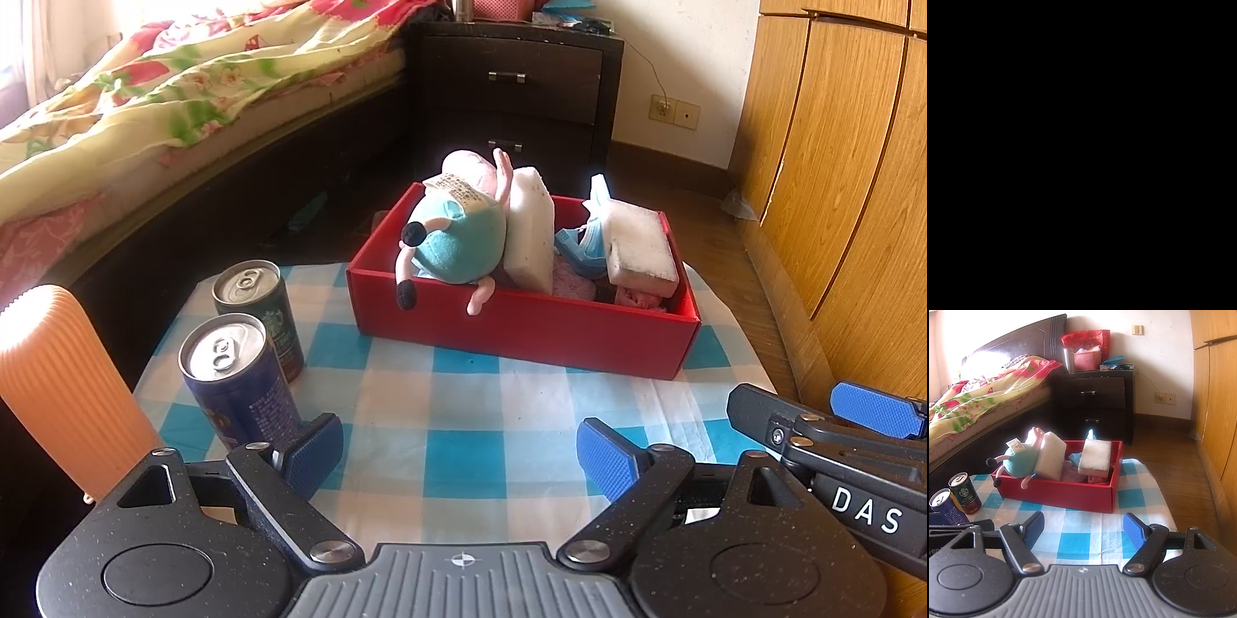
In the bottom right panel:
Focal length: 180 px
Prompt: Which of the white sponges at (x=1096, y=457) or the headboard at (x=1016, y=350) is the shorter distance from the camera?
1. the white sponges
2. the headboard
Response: 1.

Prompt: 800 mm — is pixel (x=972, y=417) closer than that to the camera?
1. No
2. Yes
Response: 2.

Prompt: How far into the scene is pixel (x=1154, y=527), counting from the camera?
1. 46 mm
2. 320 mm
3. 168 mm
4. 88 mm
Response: 4.

